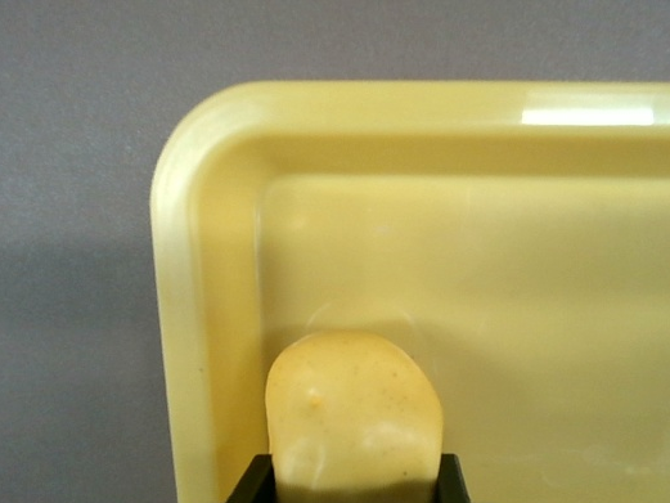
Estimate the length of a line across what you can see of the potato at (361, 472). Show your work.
Physical size ≈ 4.3 cm
Endpoints: (275, 474), (436, 472)
Size in pixels = √((436 - 275)² + (474 - 472)²) = 161 px
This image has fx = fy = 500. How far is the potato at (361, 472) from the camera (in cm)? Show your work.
Distance from the camera = focal length · physical size / size in pixels = 500 · 4.3 / 161 = 13.4 cm
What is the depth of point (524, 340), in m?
0.18
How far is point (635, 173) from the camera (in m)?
0.17
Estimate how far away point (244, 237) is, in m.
0.18
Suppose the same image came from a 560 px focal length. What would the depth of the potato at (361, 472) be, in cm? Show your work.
Distance from the camera = focal length · physical size / size in pixels = 560 · 4.3 / 161 = 15.0 cm
